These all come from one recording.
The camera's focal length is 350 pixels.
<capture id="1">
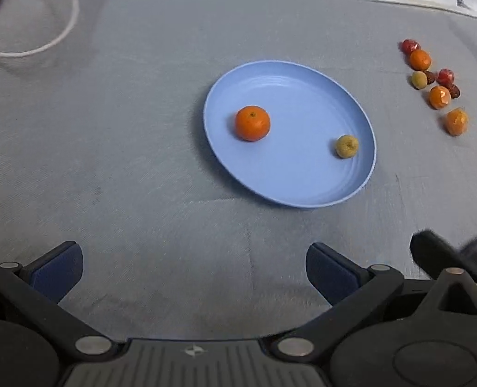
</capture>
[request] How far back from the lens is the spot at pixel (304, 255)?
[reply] 32.5 cm
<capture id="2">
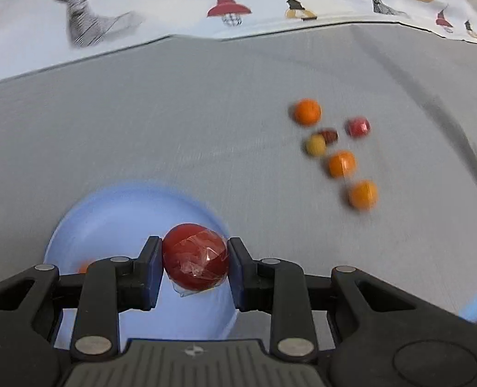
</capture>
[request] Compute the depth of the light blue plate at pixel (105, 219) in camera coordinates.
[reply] 34.2 cm
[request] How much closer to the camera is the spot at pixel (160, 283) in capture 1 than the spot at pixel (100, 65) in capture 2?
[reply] 14.5 cm
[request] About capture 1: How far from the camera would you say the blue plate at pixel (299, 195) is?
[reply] 34.7 cm
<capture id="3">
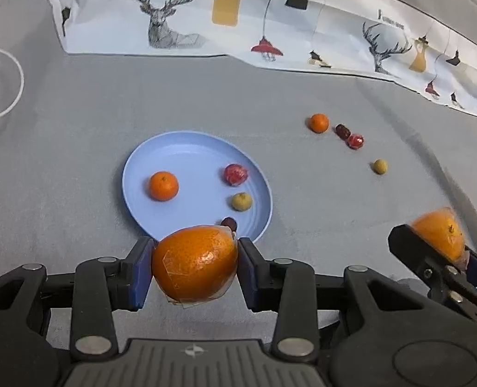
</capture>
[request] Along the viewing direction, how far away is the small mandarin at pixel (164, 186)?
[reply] 41.3 cm
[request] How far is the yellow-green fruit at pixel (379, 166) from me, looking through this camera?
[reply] 61.1 cm
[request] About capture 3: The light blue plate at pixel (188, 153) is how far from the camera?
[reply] 48.3 cm
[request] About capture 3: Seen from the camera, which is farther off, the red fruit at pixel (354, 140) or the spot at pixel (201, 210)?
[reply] The red fruit at pixel (354, 140)
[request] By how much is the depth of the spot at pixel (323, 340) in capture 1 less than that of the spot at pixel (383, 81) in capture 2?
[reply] 46.8 cm
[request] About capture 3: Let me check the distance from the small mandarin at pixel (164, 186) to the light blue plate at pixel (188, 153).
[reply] 8.7 cm
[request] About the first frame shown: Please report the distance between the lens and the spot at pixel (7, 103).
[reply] 21.1 cm
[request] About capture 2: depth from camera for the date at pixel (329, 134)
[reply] 44.6 cm
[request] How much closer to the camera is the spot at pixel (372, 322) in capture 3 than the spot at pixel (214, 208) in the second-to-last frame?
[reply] 31.5 cm
